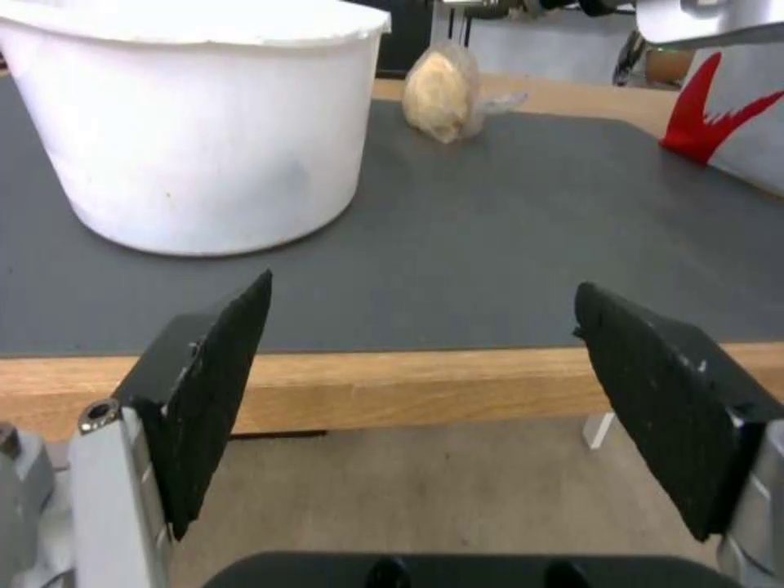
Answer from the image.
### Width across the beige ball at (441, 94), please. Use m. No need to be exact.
0.09 metres

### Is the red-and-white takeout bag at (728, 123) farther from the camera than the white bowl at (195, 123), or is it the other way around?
the red-and-white takeout bag

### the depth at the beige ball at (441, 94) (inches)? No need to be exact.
16 inches

